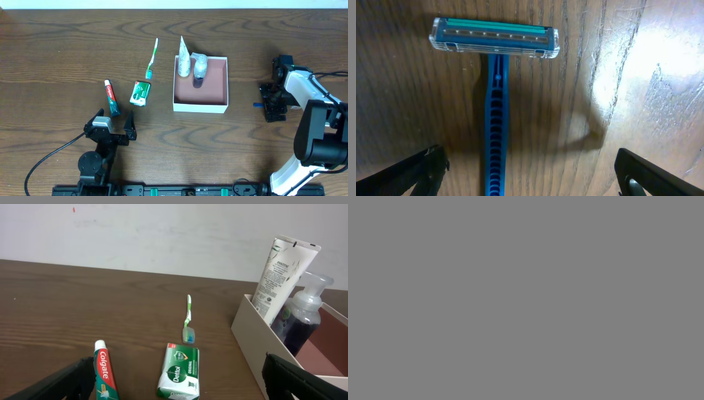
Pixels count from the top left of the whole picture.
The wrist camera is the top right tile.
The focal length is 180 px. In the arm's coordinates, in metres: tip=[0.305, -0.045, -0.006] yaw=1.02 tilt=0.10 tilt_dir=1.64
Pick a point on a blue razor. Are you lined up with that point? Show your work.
Blue razor: pixel (496, 135)
Going straight down, the gripper lands at: (527, 152)
Error right in the image ≈ -0.016 m
Error up in the image ≈ 0.017 m
Image right, in the arm's axes = (cos(yaw), sin(yaw)) = (cos(1.02), sin(1.02)) = (0.523, 0.852)
Image up, in the arm's axes = (-sin(yaw), cos(yaw)) = (-0.852, 0.523)
Move = error right · image right + error up · image up = -0.016 · (0.523, 0.852) + 0.017 · (-0.852, 0.523) = (-0.023, -0.005) m
New position = tip + move = (0.305, -0.045) + (-0.023, -0.005) = (0.282, -0.050) m
Length of the move = √((-0.023)² + (-0.005)²) = 0.024 m
Lined up (within 0.02 m)? 0.024 ≥ 0.02, so no
